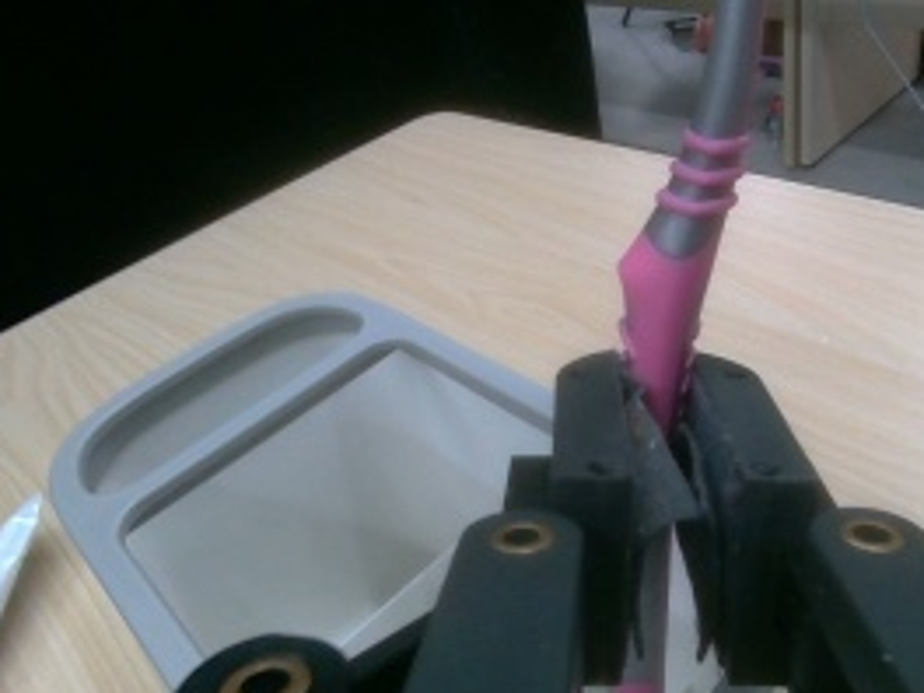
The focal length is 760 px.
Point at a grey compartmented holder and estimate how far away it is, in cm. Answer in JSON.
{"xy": [274, 481], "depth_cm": 16.9}
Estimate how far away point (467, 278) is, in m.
0.399
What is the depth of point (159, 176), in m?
0.698
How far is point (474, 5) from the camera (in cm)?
102.1
